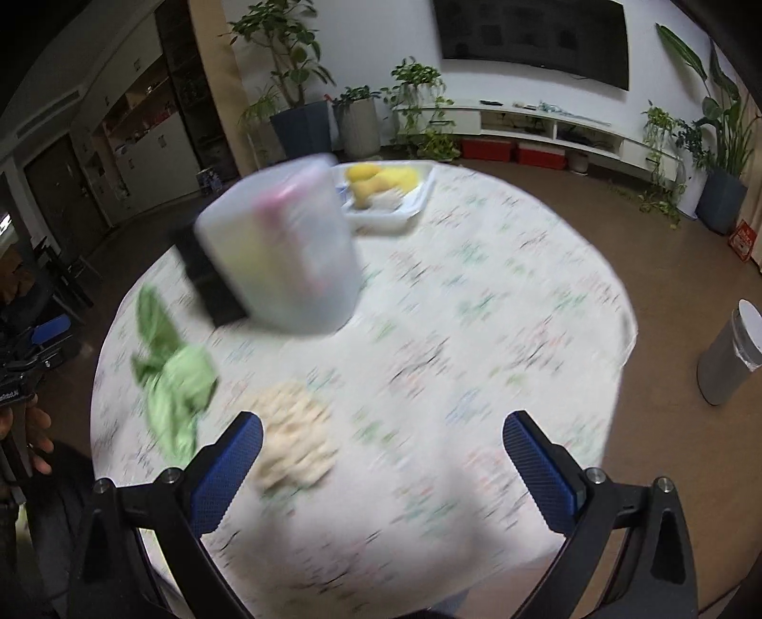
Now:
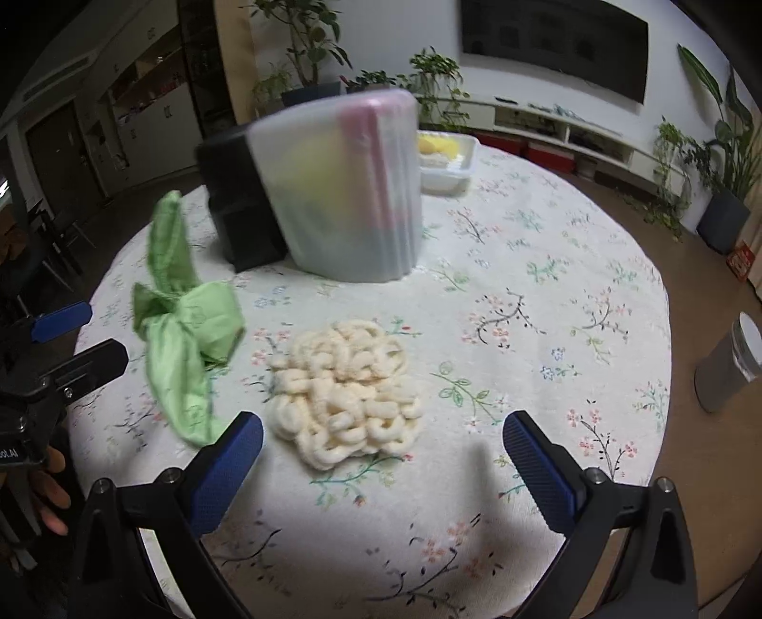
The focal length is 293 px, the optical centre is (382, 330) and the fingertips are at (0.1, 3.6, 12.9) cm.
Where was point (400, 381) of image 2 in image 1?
[314, 429]
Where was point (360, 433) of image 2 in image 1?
[280, 467]
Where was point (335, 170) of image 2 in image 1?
[264, 254]
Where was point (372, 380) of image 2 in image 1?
[292, 430]
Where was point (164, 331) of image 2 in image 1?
[156, 389]
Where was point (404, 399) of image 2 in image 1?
[316, 443]
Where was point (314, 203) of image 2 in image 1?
[256, 278]
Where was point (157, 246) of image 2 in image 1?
[143, 322]
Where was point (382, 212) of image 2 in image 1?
[304, 287]
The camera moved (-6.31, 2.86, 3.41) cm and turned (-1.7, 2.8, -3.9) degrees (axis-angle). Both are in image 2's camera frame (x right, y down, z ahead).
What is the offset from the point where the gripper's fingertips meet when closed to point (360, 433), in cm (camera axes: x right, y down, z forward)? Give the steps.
In image 1: (280, 467)
Lens distortion: too large to triangulate
Depth by eye ~ 11.7 cm
Right of the camera ~ -0.9 cm
Down from the camera ~ 4.3 cm
Offset = (right, down, depth) - fingertips = (-0.9, 4.3, 11.7) - (0.1, 3.6, 12.9) = (-1.0, 0.7, -1.2) cm
If I closed now, would that point be between the fingertips? yes
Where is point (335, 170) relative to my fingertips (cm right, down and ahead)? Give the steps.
In image 1: (264, 254)
Lens distortion: too large to triangulate
Depth by eye ~ 14.9 cm
Right of the camera ~ -2.7 cm
Down from the camera ~ -9.3 cm
Offset = (right, down, depth) - fingertips = (-2.7, -9.3, 14.9) - (0.1, 3.6, 12.9) = (-2.8, -12.9, 2.0) cm
If I closed now, would that point be between the fingertips? no
